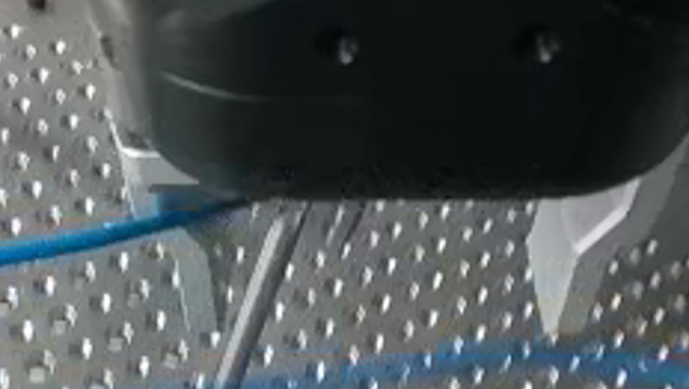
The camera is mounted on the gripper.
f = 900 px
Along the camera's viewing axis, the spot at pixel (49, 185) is 34.0 cm out.
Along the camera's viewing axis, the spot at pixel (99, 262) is 32.3 cm out.
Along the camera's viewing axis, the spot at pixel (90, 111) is 37.3 cm out.
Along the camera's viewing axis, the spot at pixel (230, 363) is 26.7 cm out.
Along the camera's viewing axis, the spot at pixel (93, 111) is 37.5 cm out.
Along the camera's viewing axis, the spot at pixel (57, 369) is 29.0 cm out.
